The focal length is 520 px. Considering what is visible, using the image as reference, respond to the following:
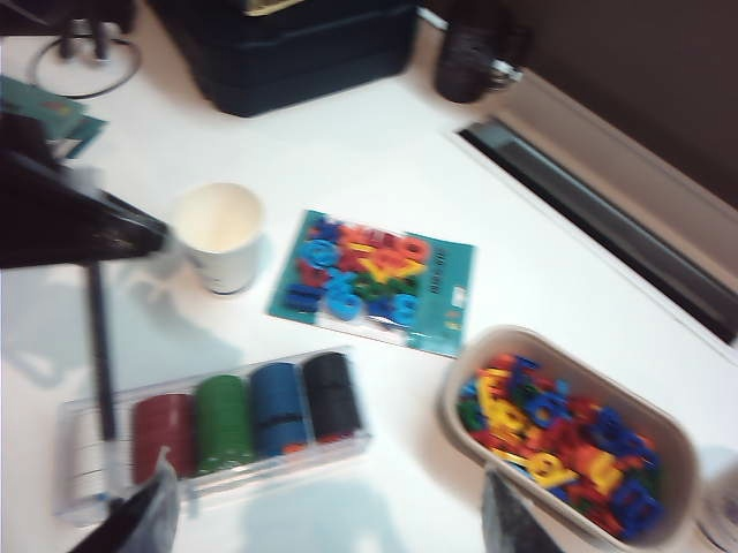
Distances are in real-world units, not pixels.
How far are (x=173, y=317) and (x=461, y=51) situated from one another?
17.36 inches

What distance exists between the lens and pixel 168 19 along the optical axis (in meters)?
0.632

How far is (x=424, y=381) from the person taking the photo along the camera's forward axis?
445mm

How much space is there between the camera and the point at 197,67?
1.944 feet

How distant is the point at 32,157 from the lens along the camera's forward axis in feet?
0.672

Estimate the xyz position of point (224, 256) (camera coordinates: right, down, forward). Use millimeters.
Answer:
(-116, -14, 403)

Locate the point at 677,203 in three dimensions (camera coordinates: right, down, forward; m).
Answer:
(0.321, -0.076, 0.561)

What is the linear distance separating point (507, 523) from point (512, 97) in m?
0.640

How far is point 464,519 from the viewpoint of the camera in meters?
0.387

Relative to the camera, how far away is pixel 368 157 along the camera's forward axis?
0.594 m

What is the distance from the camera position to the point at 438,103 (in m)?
0.663

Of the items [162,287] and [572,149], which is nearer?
[162,287]

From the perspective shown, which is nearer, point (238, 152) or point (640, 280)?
point (640, 280)

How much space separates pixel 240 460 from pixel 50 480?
0.138 meters

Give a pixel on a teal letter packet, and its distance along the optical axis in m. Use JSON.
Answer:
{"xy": [369, 278], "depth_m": 0.484}

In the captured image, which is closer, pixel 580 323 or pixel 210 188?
pixel 210 188

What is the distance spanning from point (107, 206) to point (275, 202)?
35.2 centimetres

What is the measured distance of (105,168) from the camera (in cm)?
54.3
